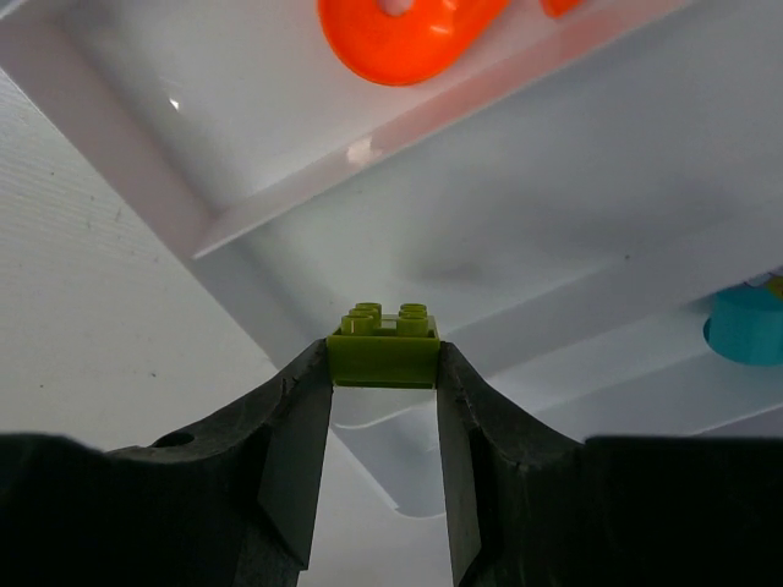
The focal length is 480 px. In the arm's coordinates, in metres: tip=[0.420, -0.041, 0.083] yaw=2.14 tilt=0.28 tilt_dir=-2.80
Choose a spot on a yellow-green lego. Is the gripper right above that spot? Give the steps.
Yellow-green lego: pixel (383, 349)
Going straight down, the gripper lands at: (383, 350)
Gap right in the image ≈ 0.000 m
Gap up in the image ≈ 0.008 m
Image right, in the arm's axes = (cos(yaw), sin(yaw)) = (cos(2.14), sin(2.14)) = (-0.539, 0.842)
Image up, in the arm's axes = (-sin(yaw), cos(yaw)) = (-0.842, -0.539)
Move = gap right × image right + gap up × image up = 0.000 × (-0.539, 0.842) + 0.008 × (-0.842, -0.539) = (-0.007, -0.004) m
Target = tip + move = (0.420, -0.041) + (-0.007, -0.004) = (0.413, -0.045) m
Distance to move = √((-0.007)² + (-0.004)²) = 0.008 m
Lined up (within 0.02 m)? 0.008 < 0.02, so yes
